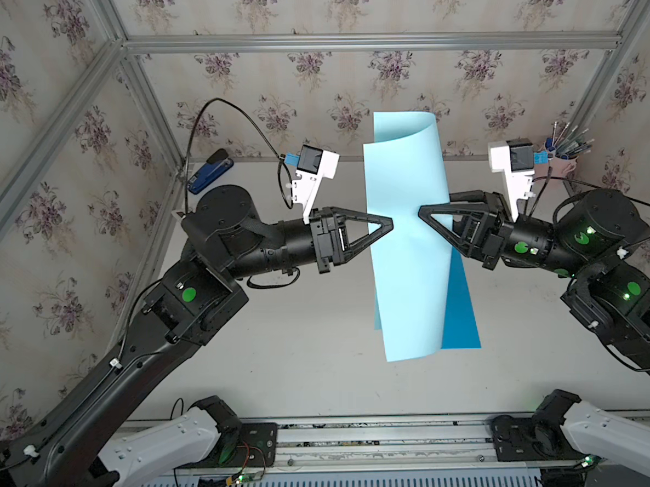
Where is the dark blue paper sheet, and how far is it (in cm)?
(460, 328), 89.4 cm
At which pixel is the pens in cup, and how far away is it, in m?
(566, 143), 1.131 m
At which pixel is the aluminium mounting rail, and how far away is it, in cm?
(463, 445), 76.1 cm
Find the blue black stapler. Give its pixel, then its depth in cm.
(219, 163), 116.9 cm
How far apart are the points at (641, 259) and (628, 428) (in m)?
0.509
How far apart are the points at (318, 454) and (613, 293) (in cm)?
59.5
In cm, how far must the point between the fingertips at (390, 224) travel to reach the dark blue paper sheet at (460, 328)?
50.5
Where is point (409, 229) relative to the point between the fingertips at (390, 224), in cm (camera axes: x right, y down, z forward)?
2.4, 0.6, 0.2
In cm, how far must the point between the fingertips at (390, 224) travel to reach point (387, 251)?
3.5
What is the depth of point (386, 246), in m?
0.502
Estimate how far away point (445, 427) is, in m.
0.781
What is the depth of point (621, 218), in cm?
40.5
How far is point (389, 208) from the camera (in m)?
0.503
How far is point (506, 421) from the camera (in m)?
0.769
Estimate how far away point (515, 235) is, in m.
0.469
